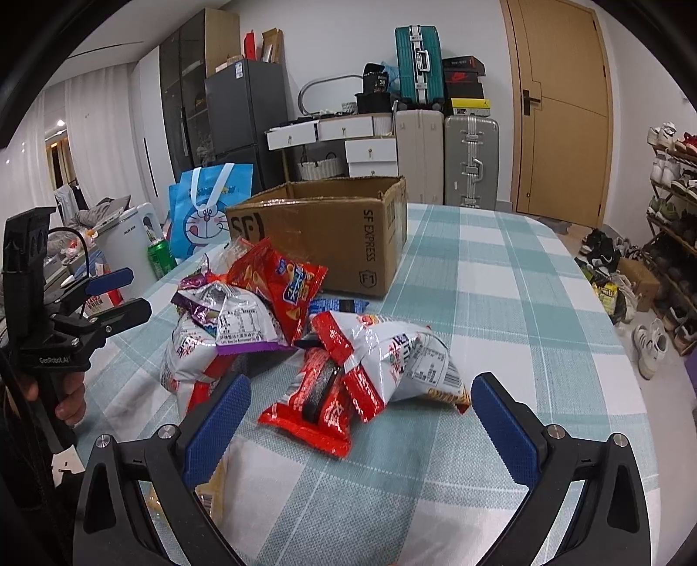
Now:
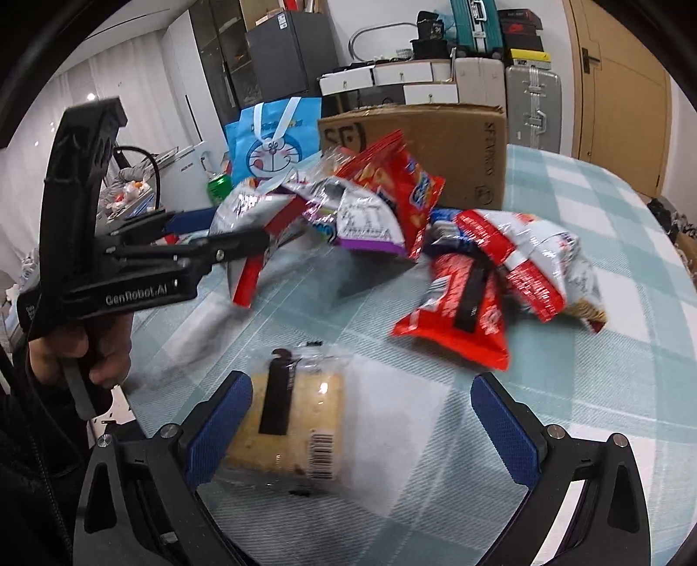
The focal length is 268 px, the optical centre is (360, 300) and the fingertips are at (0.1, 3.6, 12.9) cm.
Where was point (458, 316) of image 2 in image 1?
[304, 411]
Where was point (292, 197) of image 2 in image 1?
[188, 300]
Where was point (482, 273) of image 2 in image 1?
[331, 371]
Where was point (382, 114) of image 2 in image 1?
[274, 206]
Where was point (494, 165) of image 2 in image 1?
[374, 251]
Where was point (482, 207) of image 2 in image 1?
[366, 290]
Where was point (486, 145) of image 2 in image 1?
[365, 232]
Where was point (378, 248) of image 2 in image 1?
[251, 349]
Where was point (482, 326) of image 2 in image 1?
[325, 419]
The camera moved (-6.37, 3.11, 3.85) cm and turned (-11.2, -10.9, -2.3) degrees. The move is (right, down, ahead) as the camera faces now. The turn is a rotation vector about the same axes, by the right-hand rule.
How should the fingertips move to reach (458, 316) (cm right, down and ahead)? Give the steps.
Same point in image 1: (304, 411)
Lens distortion: too large to triangulate
Depth by eye ≈ 15.1 cm
Right of the camera ≈ 5.7 cm
Down from the camera ≈ 0.9 cm
From the fingertips = (right, down, depth) − fingertips = (5.7, 0.9, 15.1) − (0.1, 3.6, 12.9) = (5.6, -2.7, 2.2) cm
Would the fingertips close on that exact spot? no
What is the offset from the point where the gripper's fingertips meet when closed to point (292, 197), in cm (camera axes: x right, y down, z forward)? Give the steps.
Same point in image 1: (188, 300)
Lens distortion: too large to triangulate
Depth by eye ≈ 18.5 cm
Right of the camera ≈ -5.1 cm
Down from the camera ≈ -7.7 cm
From the fingertips = (right, down, depth) − fingertips = (-5.1, -7.7, 18.5) − (0.1, 3.6, 12.9) = (-5.2, -11.3, 5.6) cm
Would the fingertips close on that exact spot? no
